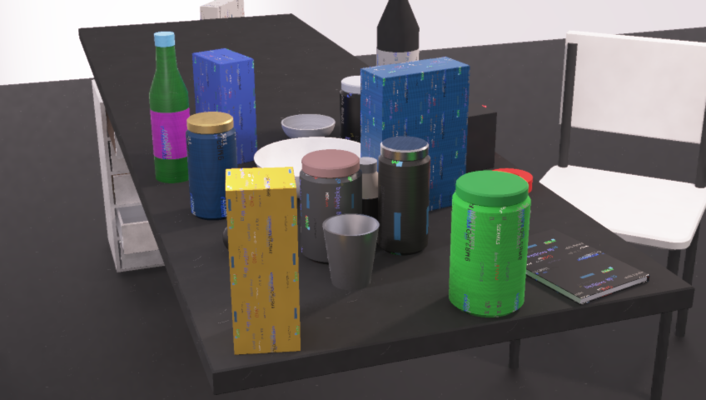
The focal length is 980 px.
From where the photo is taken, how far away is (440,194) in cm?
144.0

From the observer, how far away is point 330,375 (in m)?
2.660

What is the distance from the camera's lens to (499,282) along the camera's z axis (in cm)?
111.8

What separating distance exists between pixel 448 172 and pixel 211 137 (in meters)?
0.346

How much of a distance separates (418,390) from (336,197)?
57.46 inches

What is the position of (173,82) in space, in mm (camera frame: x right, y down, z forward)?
(-274, -180, 1503)

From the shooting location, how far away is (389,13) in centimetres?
171.9

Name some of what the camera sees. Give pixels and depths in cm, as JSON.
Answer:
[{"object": "box", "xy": [263, 259], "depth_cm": 102.5}, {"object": "jar", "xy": [326, 195], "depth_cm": 123.2}, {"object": "book", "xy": [577, 268], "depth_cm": 123.8}, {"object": "bowl", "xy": [308, 126], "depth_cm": 178.0}]

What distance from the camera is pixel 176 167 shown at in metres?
1.543

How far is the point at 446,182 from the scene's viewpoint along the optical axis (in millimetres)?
1439

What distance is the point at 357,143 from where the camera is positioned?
1556 millimetres

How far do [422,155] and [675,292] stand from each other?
1.160ft

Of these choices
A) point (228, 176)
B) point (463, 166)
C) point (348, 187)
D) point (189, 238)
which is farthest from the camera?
point (463, 166)

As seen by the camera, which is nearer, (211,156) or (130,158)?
(211,156)

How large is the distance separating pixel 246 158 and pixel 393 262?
45.3 centimetres

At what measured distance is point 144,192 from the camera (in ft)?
4.973

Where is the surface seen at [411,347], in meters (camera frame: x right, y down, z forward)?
(0.066, 0.166, 1.104)

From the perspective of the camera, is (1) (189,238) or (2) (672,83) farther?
(2) (672,83)
